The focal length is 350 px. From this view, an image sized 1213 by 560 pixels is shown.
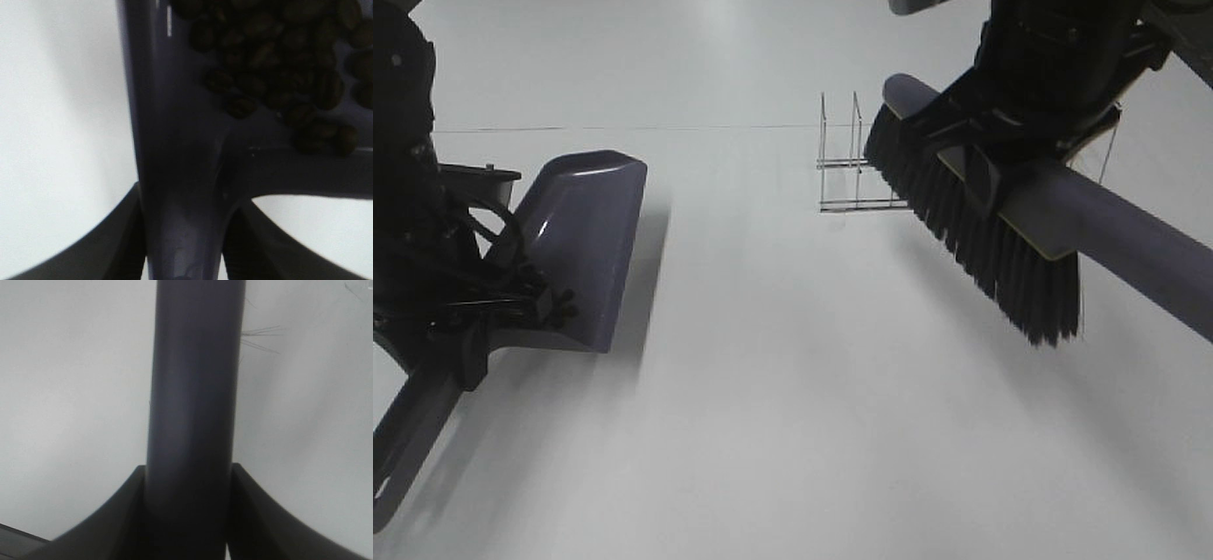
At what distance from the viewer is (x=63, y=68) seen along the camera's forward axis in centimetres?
15.2

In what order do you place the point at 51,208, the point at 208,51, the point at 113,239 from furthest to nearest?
the point at 51,208 → the point at 208,51 → the point at 113,239

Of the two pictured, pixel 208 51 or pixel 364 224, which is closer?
pixel 208 51

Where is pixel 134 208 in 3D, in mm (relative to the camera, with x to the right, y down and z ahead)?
(-15, 20, 101)

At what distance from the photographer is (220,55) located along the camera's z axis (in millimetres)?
137

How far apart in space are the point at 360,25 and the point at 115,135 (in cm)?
11.2

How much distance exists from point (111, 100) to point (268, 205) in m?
0.10

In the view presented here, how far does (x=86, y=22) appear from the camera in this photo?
14.2 centimetres

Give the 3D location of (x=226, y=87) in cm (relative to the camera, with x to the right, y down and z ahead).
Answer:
(1.6, -2.0, 14.1)

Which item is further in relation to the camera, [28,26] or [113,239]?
[28,26]

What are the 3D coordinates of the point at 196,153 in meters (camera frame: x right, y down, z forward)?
(0.005, 0.007, 0.157)

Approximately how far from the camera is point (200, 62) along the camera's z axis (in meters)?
0.14

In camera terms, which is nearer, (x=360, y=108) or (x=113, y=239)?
(x=113, y=239)

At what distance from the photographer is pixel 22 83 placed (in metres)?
0.16

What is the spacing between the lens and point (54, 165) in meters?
0.18

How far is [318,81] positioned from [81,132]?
0.11m

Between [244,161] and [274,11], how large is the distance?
6.2 cm

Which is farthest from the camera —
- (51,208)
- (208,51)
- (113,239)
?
(51,208)

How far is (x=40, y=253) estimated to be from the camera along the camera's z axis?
21.2 centimetres

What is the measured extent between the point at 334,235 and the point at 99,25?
0.17 m

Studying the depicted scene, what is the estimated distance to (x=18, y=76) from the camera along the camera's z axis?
15.4 cm

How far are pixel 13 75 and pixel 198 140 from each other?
0.08 meters

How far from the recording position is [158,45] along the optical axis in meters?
0.14
